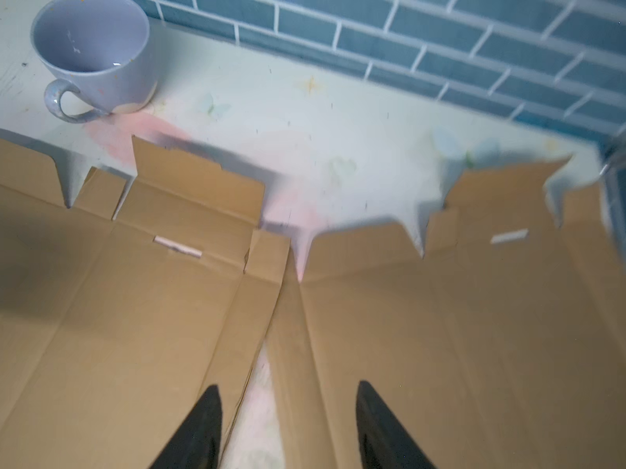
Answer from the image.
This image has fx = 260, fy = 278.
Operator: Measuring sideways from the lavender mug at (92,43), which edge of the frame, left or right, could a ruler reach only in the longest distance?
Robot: right
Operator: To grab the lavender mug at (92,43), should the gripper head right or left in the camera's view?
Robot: left
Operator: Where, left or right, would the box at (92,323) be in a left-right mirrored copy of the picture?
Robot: right
